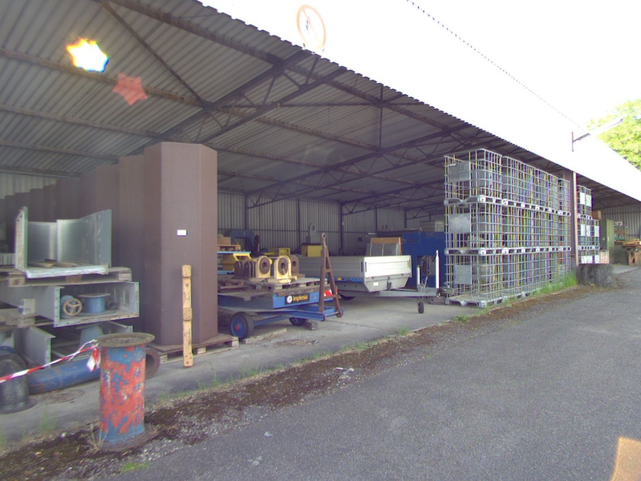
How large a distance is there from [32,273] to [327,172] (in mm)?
16750

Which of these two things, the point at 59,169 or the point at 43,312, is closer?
the point at 43,312

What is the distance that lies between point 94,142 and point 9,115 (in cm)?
268

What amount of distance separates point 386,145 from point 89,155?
1046cm

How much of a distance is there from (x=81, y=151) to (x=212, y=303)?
36.3 feet

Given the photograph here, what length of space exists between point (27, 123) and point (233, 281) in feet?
28.4

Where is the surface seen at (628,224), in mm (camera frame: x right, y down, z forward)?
(20795, -1028, 29668)

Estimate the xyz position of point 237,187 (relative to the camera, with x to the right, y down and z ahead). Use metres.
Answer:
(-4.17, -2.56, 21.91)

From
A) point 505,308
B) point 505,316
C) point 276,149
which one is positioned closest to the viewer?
point 505,316

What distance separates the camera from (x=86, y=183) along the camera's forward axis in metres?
7.79

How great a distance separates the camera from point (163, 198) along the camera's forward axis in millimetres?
5591

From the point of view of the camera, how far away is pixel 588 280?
14.9 m

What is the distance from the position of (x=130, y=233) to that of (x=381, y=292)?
5.25 metres

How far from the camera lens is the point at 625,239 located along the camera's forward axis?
29763mm

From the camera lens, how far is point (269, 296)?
253 inches

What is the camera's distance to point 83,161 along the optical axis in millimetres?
15562

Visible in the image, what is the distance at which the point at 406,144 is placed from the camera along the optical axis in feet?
52.4

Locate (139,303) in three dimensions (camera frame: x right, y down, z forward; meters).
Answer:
(-2.10, 0.71, 5.12)

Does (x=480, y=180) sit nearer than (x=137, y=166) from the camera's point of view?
No

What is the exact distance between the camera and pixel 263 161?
17602 millimetres

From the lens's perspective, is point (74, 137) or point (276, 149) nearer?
point (74, 137)

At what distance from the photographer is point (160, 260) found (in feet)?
18.3

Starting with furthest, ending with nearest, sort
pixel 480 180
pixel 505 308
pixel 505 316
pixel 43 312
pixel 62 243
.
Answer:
pixel 480 180 → pixel 505 308 → pixel 505 316 → pixel 62 243 → pixel 43 312
